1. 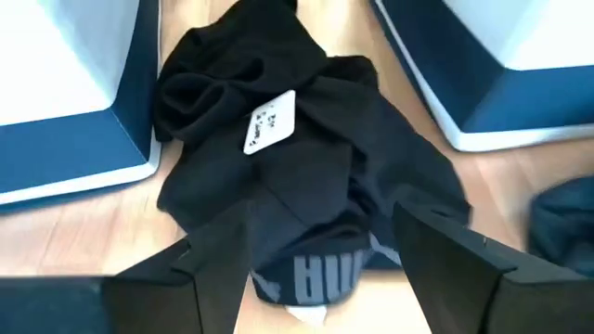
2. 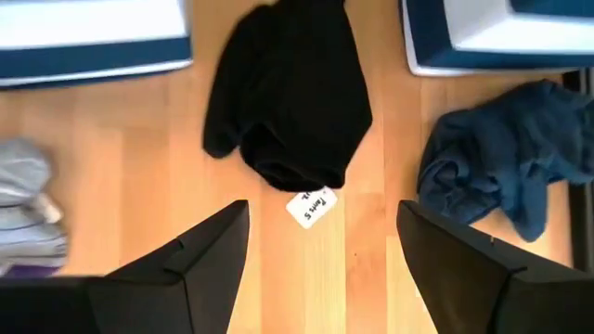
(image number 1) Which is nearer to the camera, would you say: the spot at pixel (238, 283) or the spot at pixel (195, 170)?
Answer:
the spot at pixel (238, 283)
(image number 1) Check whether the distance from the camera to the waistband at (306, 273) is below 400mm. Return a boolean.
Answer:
true
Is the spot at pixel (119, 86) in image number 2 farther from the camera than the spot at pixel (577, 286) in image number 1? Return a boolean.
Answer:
true
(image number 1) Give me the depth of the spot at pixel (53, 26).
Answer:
approximately 139mm
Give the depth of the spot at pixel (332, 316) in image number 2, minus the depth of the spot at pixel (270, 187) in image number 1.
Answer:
175mm
